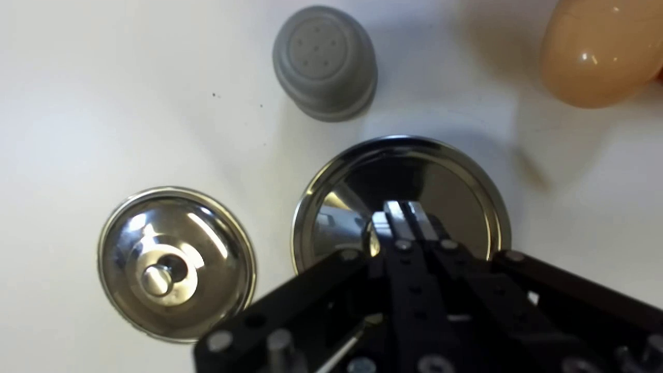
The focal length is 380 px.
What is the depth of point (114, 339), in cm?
23.6
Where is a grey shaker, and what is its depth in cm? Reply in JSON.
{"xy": [326, 62], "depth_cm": 12.1}
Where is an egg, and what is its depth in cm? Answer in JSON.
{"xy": [601, 52], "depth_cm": 14.5}
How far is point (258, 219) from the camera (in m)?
0.211
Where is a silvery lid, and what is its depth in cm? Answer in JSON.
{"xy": [456, 186], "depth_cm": 18.5}
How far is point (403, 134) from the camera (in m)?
0.192
